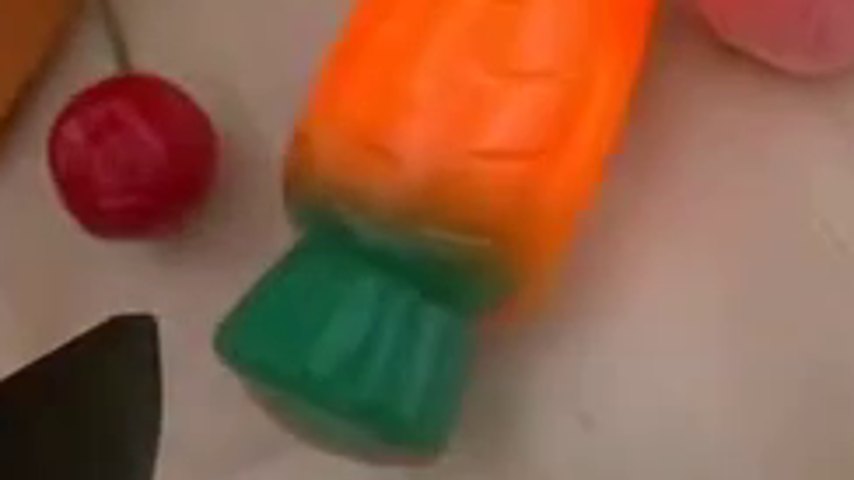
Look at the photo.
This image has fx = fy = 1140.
Determine whether the red cherry is narrower than 2.3 in. Write 1 for yes and 0 for no.
1
What distance is the red cherry from the camera at? Give it in inches.
about 6.4 in
